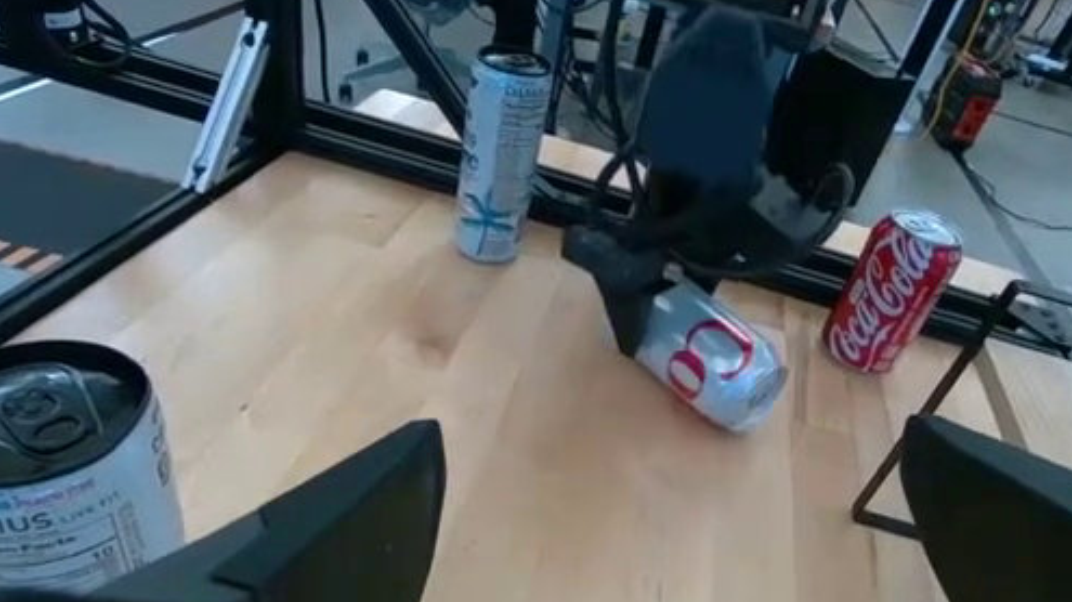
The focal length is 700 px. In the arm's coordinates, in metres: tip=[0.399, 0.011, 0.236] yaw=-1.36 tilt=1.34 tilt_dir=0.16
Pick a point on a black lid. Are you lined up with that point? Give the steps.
Black lid: at (33, 408)
Spot straight below the gripper: below the image
Error right in the image ≈ -0.146 m
Error up in the image ≈ 0.061 m
Image right, in the arm's axes = (cos(yaw), sin(yaw)) = (cos(-1.36), sin(-1.36)) = (0.209, -0.978)
Image up, in the arm's axes = (-sin(yaw), cos(yaw)) = (0.978, 0.209)
Move = error right · image right + error up · image up = -0.146 · (0.209, -0.978) + 0.061 · (0.978, 0.209) = (0.029, 0.156) m
Goal = tip + move = (0.399, 0.011) + (0.029, 0.156) = (0.428, 0.167) m
Distance to move = √(0.029² + 0.156²) = 0.159 m
Lined up (within 0.02 m)? 0.159 ≥ 0.02, so no
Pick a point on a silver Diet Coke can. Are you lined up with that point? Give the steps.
Silver Diet Coke can: at (713, 360)
Spot straight below the gripper: below the image
Error right in the image ≈ 0.100 m
Error up in the image ≈ 0.271 m
Image right, in the arm's axes = (cos(yaw), sin(yaw)) = (cos(-1.36), sin(-1.36)) = (0.209, -0.978)
Image up, in the arm's axes = (-sin(yaw), cos(yaw)) = (0.978, 0.209)
Move = error right · image right + error up · image up = 0.100 · (0.209, -0.978) + 0.271 · (0.978, 0.209) = (0.286, -0.041) m
Goal = tip + move = (0.399, 0.011) + (0.286, -0.041) = (0.685, -0.030) m
Distance to move = √(0.286² + (-0.041)²) = 0.289 m
Lined up (within 0.02 m)? 0.289 ≥ 0.02, so no
